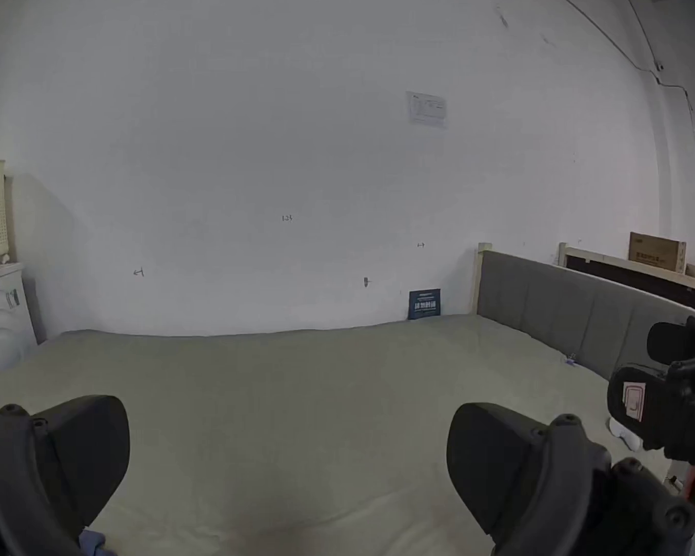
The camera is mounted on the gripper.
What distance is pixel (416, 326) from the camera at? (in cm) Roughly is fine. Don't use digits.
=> One hundred twenty-four centimetres
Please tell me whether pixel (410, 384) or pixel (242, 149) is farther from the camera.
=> Pixel (242, 149)
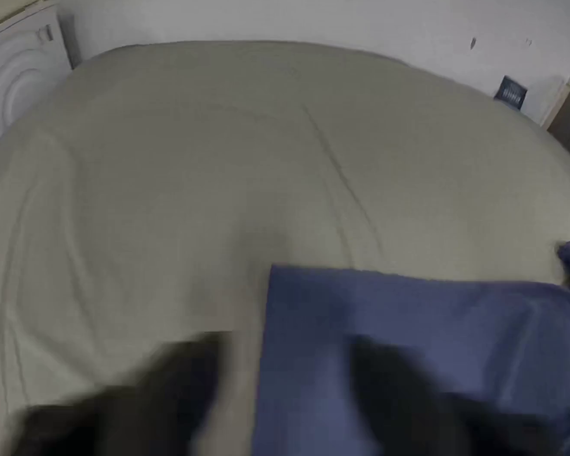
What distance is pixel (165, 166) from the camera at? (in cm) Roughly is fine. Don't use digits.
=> Twenty-five centimetres
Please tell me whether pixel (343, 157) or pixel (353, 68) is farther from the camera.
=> Pixel (353, 68)
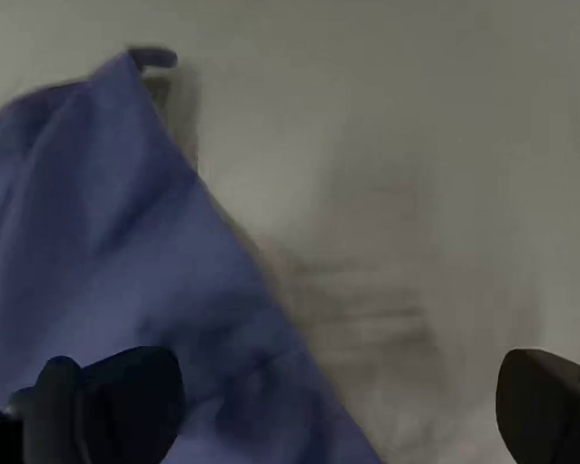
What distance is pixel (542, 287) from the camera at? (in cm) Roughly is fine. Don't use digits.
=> Twelve centimetres
